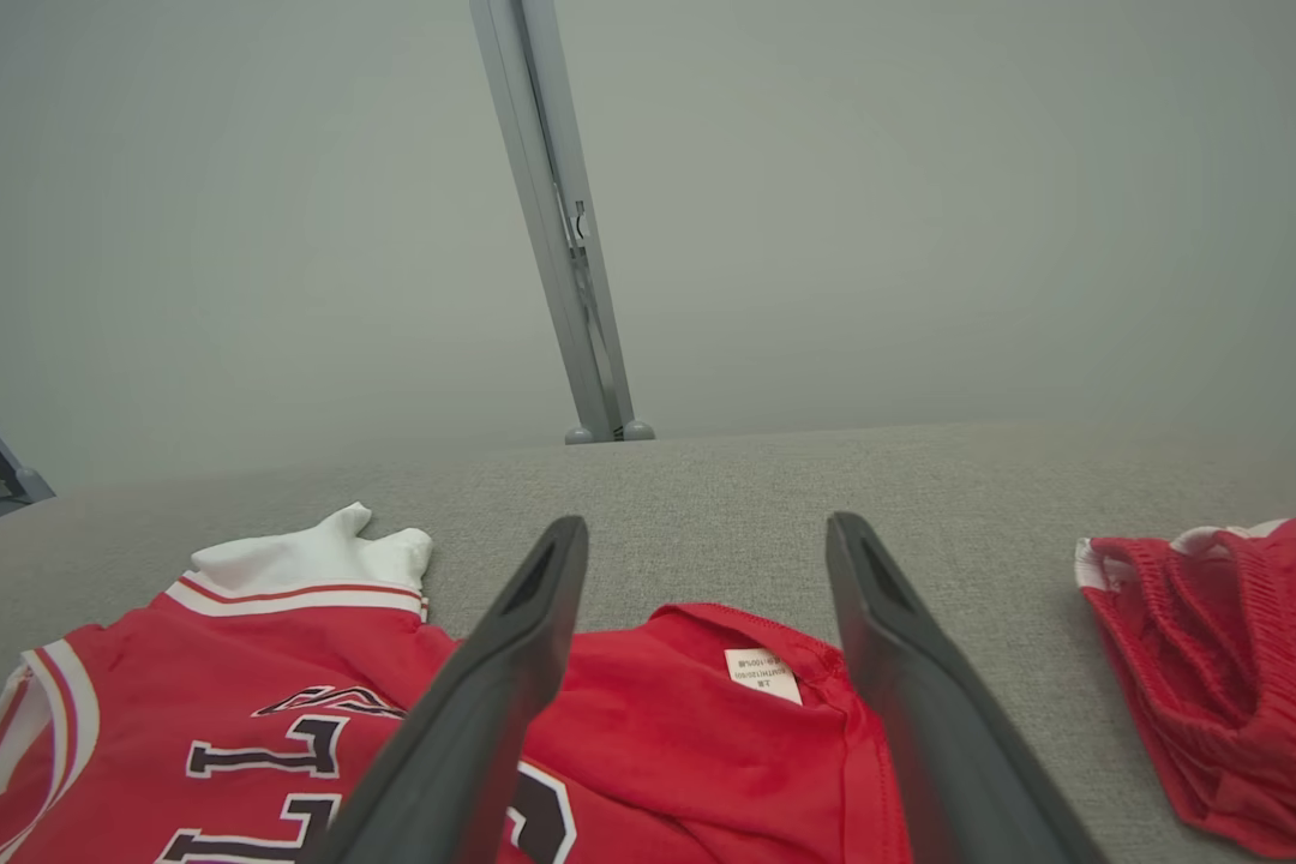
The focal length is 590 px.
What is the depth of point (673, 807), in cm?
17.3
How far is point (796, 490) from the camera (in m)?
0.364
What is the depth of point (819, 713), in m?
0.209
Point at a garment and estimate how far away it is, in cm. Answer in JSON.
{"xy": [1283, 625], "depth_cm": 18.6}
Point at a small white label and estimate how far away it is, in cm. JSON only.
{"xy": [755, 667], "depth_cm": 23.3}
